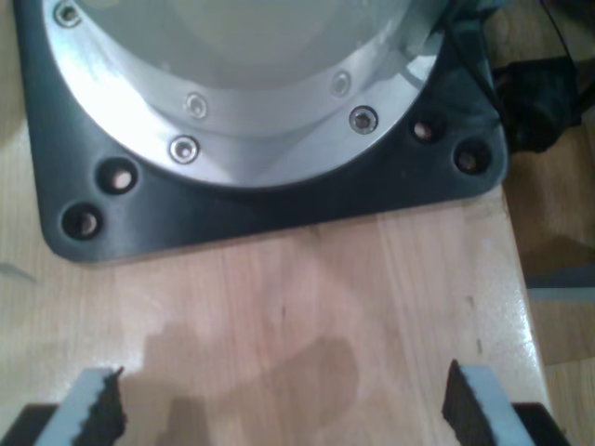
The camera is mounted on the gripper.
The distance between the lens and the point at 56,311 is 18 centimetres.
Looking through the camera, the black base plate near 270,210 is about 17 centimetres away.
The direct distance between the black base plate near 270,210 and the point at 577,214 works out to 99 centimetres.
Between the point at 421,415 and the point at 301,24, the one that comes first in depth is the point at 301,24.
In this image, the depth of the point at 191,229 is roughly 18 centimetres.
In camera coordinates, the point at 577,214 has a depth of 102 centimetres.
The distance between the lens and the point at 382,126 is 16 centimetres.
